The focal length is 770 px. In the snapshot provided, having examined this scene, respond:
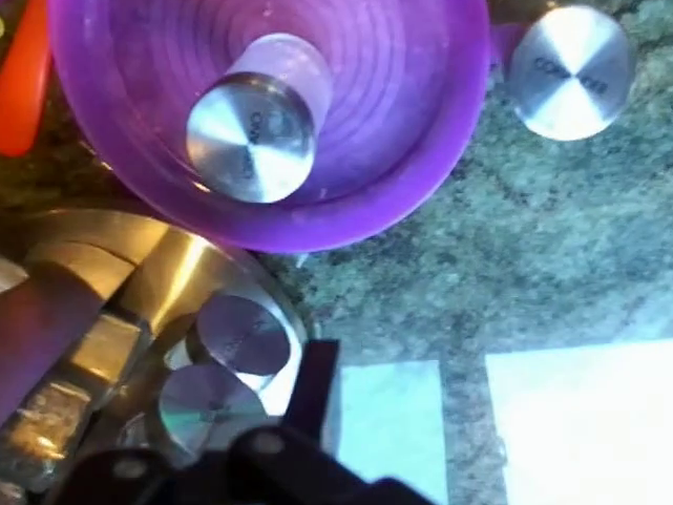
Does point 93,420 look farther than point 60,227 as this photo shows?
No

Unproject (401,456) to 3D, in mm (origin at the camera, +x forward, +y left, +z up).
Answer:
(449, -39, -121)

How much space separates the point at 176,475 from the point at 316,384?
0.100 feet

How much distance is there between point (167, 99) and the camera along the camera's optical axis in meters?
0.368

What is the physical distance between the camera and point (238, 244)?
372 millimetres

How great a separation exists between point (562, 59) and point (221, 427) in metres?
0.176

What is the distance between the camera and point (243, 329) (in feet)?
1.107

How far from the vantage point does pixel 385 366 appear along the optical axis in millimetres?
422

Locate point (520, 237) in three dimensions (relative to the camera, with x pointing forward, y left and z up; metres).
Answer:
(0.382, -0.093, 0.007)

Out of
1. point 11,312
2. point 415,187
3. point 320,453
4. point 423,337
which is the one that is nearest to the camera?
point 320,453

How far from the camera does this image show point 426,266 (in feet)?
1.291

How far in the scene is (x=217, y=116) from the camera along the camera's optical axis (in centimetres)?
27.0

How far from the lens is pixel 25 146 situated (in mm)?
381

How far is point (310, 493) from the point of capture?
9.9 cm

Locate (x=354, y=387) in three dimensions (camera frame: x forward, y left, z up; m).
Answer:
(0.429, -0.010, -0.076)

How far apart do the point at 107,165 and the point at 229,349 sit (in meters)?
0.106

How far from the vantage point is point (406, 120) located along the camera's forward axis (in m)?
0.355

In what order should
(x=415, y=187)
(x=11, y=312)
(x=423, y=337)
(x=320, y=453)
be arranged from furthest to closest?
(x=423, y=337), (x=415, y=187), (x=11, y=312), (x=320, y=453)

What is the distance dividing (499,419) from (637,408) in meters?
0.078

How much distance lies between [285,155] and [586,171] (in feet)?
0.537

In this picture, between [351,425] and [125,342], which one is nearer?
[125,342]

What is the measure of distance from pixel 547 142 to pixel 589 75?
10.4 cm
